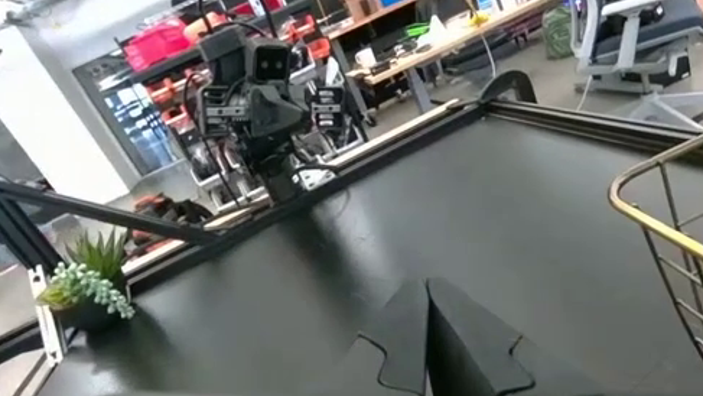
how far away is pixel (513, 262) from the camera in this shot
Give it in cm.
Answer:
That's 40.4 cm.
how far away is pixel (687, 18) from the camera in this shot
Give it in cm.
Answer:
That's 193.9 cm.
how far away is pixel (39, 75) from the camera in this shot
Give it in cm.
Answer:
That's 452.1 cm.
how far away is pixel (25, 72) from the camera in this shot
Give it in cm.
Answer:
That's 449.0 cm.
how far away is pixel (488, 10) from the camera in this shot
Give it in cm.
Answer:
That's 281.0 cm.
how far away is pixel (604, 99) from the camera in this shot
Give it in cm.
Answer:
That's 257.6 cm.
